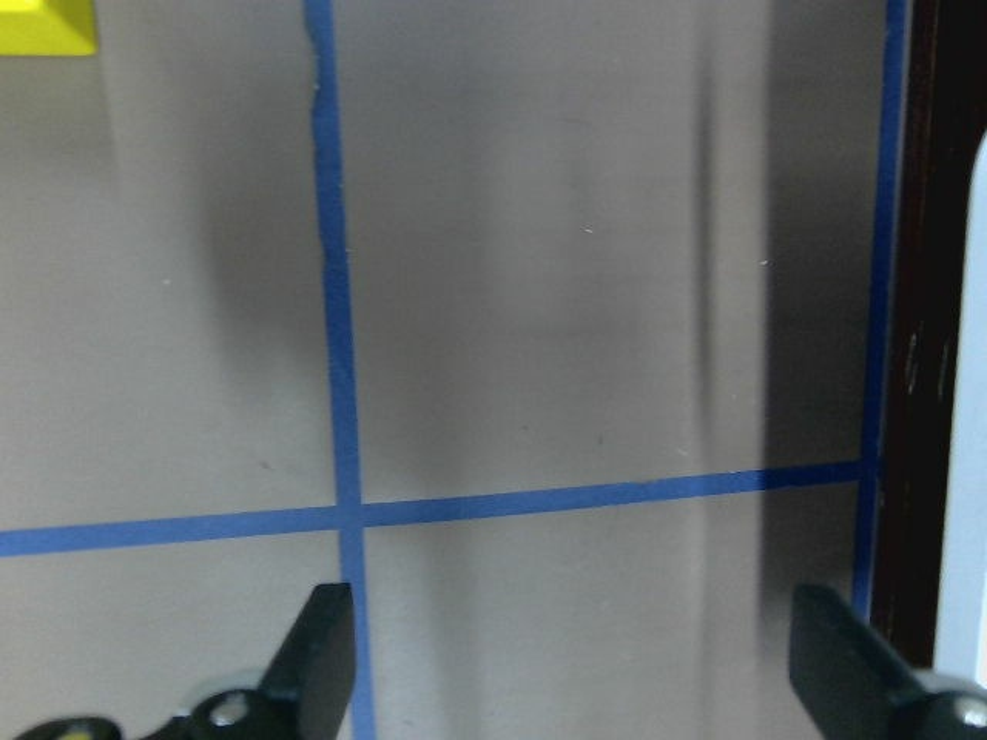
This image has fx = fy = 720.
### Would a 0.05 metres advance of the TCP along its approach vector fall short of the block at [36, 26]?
Yep

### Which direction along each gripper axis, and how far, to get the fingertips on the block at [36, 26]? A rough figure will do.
Left: 0.16 metres, up: 0.13 metres, forward: 0.08 metres

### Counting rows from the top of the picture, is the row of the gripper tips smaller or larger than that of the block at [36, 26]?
Larger

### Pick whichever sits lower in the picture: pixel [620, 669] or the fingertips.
Pixel [620, 669]

